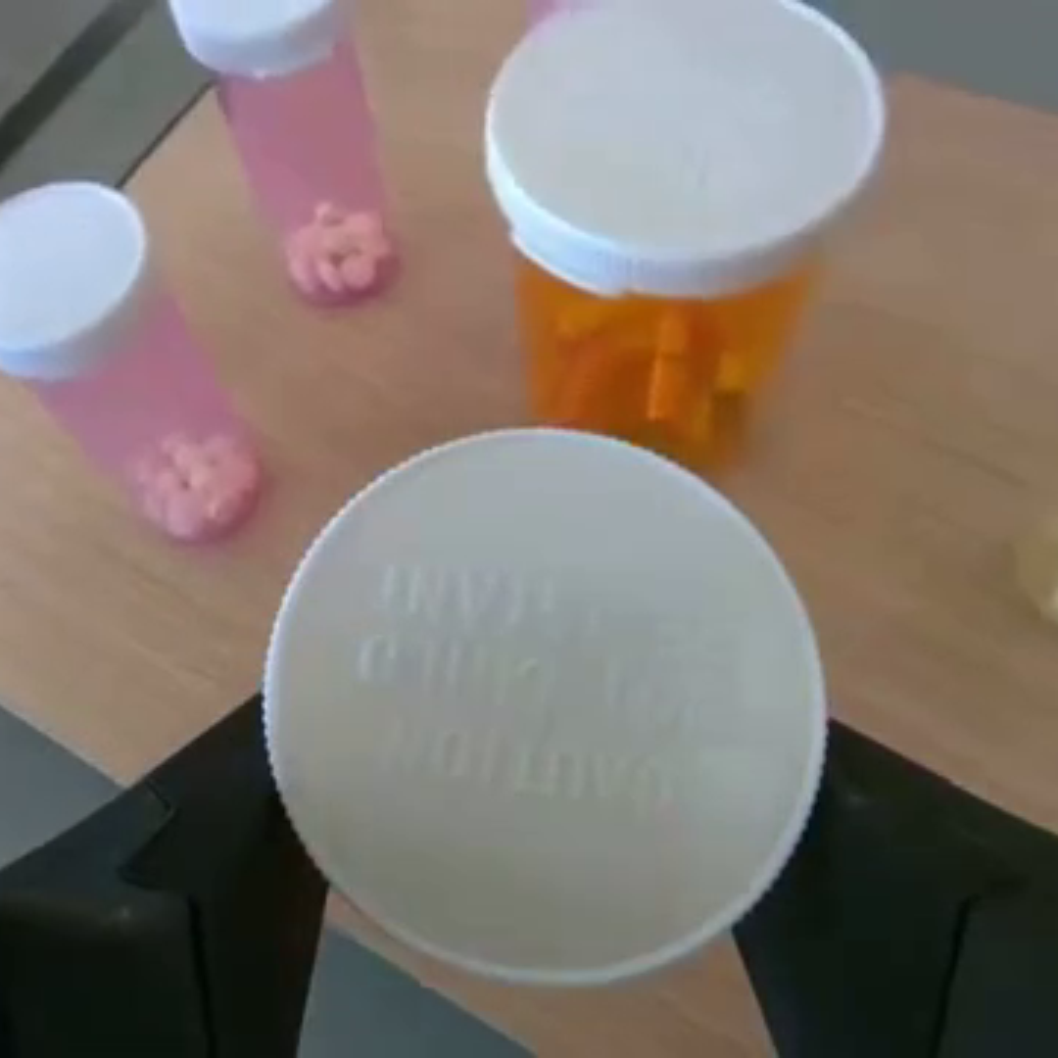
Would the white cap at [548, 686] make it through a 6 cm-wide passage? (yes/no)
yes
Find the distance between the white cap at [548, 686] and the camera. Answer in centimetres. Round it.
Close to 8 cm.
